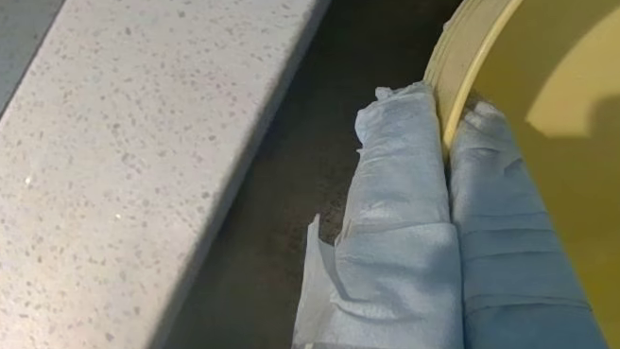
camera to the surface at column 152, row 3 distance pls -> 353 mm
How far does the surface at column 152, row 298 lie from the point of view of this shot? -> 316 mm
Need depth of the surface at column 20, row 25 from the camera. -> 360 mm
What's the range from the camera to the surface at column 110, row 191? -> 336 mm
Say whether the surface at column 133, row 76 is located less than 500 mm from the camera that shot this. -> yes
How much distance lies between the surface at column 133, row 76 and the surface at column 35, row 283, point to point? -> 120 mm
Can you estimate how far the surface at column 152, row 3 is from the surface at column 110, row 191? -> 108 mm
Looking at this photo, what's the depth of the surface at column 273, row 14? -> 326 mm
